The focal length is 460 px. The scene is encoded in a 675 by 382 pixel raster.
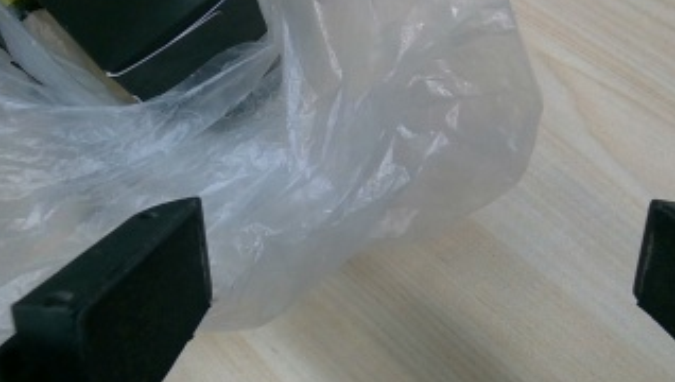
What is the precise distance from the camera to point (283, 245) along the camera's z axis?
151 millimetres

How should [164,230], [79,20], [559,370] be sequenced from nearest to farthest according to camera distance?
[164,230]
[559,370]
[79,20]

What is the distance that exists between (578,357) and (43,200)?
0.623 ft

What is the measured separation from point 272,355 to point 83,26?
12.5cm

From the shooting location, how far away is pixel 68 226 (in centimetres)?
17.2

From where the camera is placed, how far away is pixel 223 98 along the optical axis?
17.7 centimetres

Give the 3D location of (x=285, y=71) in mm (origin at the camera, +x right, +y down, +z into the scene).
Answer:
(-19, -45, 176)

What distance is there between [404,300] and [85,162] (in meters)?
0.125

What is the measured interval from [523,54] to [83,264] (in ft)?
0.533

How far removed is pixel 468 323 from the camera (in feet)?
0.487

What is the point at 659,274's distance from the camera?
0.082 m

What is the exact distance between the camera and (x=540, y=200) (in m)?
0.157

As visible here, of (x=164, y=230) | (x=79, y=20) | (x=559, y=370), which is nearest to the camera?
(x=164, y=230)

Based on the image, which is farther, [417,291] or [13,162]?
[13,162]

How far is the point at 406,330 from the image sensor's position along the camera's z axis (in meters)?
0.151

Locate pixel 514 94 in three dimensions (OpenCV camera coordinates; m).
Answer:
(0.067, -0.036, 0.167)

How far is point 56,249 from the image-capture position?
0.169m

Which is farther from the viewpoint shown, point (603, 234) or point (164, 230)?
point (603, 234)

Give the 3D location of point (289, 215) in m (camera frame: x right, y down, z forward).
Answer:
(-0.015, 0.008, 0.154)

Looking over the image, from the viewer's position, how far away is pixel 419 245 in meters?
0.159

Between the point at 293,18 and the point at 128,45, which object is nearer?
the point at 128,45

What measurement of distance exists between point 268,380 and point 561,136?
0.133 meters

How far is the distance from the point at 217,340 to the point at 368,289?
5.3cm
